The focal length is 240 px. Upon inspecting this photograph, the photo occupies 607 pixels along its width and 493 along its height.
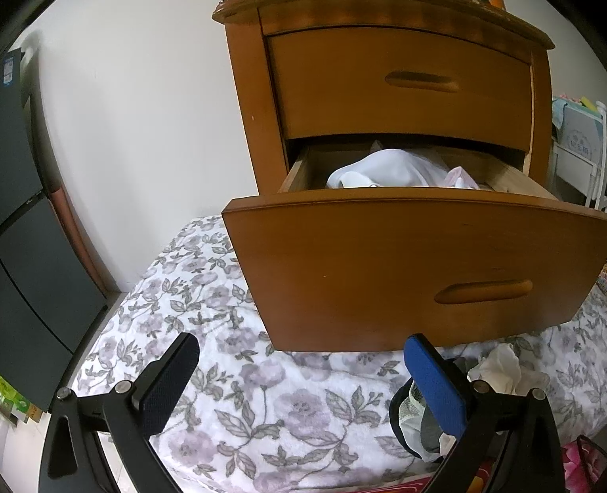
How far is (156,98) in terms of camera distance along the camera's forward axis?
0.594 meters

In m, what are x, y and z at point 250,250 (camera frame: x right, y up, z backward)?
(-0.033, -0.003, -0.150)

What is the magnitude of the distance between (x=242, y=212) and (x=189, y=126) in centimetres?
71.8

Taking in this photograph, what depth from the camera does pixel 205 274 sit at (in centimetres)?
52.8

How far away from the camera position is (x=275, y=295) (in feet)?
0.559

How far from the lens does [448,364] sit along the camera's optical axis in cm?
7.5

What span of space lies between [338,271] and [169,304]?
45.0cm

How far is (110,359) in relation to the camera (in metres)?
0.338

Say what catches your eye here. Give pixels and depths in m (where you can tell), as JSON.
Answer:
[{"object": "white crumpled cloth", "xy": [503, 370]}, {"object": "floral blanket", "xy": [238, 389], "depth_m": 0.293}]

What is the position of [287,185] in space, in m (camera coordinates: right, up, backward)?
(-0.017, 0.062, -0.242)

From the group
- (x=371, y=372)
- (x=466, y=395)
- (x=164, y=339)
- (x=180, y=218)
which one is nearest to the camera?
(x=466, y=395)

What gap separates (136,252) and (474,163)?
4.356 ft

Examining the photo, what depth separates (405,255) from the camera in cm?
13.8

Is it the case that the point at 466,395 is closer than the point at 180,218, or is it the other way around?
the point at 466,395

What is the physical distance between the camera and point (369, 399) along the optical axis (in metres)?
0.261

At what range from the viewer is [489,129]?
0.234 metres

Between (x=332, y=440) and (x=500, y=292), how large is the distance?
24.4 centimetres

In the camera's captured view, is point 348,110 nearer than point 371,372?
Yes
